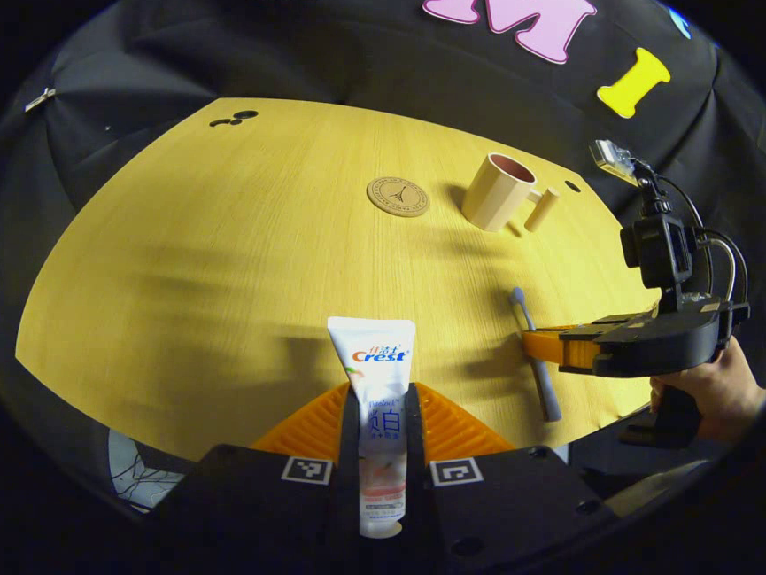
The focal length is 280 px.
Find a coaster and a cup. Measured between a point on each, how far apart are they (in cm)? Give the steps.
Coaster: at (397, 197), depth ≈ 38.4 cm
Cup: at (499, 192), depth ≈ 34.3 cm
Offset across the image ≈ 13.4 cm
Depth offset = 38.4 - 34.3 = 4.1 cm
Straight-line distance = √(offset across the image² + depth offset²) = √(13.4² + 4.1²) = 14.0 cm
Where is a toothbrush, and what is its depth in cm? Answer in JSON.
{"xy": [546, 393], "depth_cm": 23.6}
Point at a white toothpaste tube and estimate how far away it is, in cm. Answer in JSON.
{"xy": [377, 371], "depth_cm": 11.7}
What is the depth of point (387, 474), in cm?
9.4
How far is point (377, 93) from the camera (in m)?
0.553
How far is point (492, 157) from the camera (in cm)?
35.7
